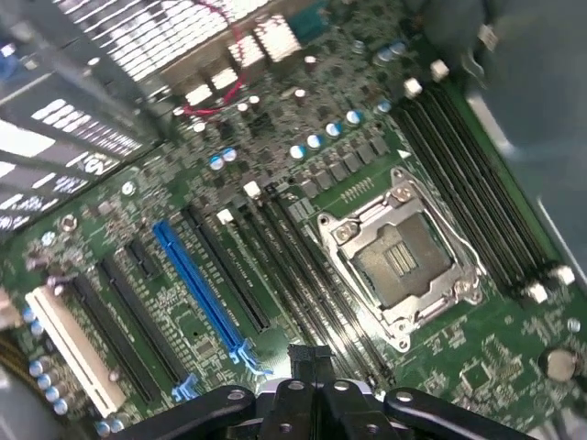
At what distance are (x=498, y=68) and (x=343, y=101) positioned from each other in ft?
0.29

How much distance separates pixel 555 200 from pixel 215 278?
0.702 feet

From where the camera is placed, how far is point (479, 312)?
23.4 cm

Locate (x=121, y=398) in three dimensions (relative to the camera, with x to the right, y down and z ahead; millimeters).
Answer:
(-105, 107, 220)

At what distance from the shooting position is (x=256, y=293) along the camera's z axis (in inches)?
9.03

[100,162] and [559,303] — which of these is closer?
[100,162]

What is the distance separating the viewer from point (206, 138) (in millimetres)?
228

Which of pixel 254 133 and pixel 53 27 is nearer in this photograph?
pixel 53 27

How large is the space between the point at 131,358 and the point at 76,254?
0.07m

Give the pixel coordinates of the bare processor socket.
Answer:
(404, 261)

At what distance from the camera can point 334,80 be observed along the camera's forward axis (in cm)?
23.1

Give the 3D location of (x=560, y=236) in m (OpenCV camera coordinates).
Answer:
(0.172, 0.008, 0.229)

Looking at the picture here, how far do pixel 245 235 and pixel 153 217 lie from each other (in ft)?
0.19

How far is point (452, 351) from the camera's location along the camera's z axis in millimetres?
233

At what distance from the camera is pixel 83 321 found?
0.23 metres

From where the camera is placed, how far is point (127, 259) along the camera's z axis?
8.91 inches

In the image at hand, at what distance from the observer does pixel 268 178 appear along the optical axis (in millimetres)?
210
